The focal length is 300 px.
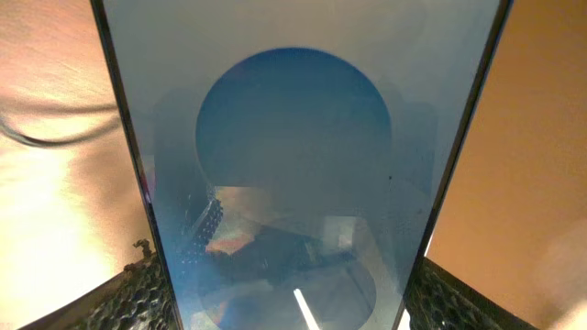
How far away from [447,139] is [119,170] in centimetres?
26.7

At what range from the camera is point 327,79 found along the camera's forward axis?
65mm

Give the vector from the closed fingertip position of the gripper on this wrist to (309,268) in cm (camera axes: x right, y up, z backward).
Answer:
(0.6, 0.4, 0.8)

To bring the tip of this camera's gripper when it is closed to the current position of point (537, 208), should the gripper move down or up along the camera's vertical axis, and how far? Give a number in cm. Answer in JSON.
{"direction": "down", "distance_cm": 6.8}

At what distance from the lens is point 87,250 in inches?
10.47

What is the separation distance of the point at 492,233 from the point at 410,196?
2.770 ft

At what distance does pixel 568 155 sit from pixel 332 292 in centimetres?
80.7

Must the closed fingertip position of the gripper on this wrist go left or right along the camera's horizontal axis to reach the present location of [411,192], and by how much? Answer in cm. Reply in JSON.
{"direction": "right", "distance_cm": 3.1}

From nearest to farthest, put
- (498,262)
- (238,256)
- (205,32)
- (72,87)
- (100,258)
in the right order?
(205,32) < (238,256) < (72,87) < (100,258) < (498,262)

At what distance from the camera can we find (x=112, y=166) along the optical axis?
249 mm

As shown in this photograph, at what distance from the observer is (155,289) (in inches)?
3.25

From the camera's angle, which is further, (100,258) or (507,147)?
(507,147)

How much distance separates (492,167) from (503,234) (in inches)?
7.21

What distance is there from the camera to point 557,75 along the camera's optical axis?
60.3 centimetres

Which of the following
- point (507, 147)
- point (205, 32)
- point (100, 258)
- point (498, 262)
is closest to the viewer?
point (205, 32)

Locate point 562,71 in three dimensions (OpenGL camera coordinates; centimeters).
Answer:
(54.5, 19.2, -59.8)

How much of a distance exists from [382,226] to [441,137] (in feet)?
0.092

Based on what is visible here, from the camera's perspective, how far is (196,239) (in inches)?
3.19

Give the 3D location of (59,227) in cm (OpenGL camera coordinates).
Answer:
(-18.2, -4.8, -22.9)

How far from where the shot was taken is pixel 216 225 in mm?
79

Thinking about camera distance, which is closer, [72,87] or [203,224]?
[203,224]

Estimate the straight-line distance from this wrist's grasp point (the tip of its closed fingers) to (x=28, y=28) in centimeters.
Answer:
18.9

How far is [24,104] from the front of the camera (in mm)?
172

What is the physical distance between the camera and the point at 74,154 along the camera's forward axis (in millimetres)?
214

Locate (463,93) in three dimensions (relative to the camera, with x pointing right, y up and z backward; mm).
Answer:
(37, 16, -65)

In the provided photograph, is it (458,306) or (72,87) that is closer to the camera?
(458,306)

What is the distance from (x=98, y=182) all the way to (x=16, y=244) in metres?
0.064
